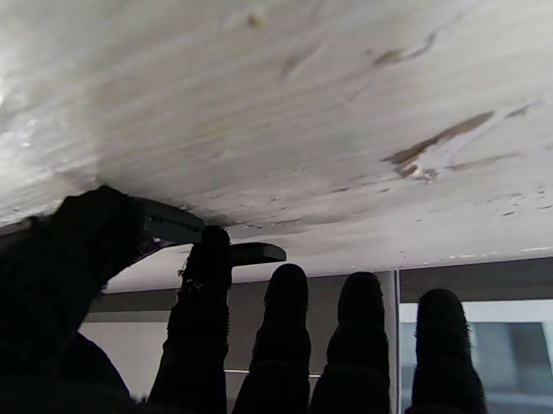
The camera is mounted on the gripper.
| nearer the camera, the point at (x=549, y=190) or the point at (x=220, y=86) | The point at (x=220, y=86). |
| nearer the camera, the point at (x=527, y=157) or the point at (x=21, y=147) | The point at (x=21, y=147). |
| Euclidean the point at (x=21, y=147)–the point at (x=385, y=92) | 3.1 inches. |
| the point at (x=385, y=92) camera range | 2.5 inches. |
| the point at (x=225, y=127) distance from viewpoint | 2.8 inches. |
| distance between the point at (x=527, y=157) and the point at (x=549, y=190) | 1.8 inches. |
